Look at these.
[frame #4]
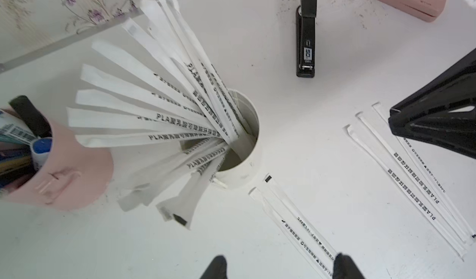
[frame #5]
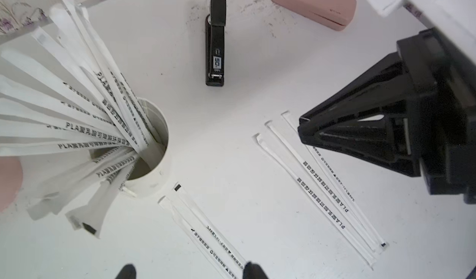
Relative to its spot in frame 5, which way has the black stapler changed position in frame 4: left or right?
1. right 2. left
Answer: 1
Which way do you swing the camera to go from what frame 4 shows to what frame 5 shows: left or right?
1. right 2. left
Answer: 1
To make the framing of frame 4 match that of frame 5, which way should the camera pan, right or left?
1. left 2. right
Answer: 2
